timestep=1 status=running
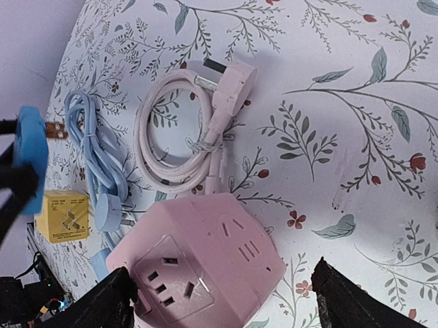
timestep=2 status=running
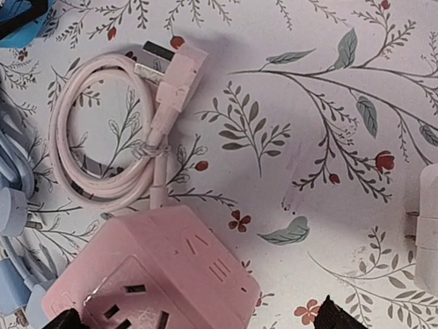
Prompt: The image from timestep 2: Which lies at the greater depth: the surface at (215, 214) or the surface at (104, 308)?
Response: The surface at (215, 214)

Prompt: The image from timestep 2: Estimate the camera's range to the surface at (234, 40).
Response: About 173 millimetres

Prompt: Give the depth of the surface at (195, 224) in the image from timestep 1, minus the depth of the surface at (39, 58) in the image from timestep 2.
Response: -126 millimetres

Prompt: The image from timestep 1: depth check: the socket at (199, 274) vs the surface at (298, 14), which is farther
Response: The surface at (298, 14)

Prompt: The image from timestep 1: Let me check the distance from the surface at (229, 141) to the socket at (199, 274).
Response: About 111 millimetres

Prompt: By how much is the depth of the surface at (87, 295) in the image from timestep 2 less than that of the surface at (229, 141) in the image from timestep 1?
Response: 84 millimetres

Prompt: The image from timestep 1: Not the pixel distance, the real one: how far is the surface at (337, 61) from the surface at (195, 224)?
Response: About 136 millimetres

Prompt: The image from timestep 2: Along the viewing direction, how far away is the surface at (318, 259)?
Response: About 154 millimetres

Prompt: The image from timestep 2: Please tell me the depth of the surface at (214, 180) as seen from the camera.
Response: About 172 millimetres

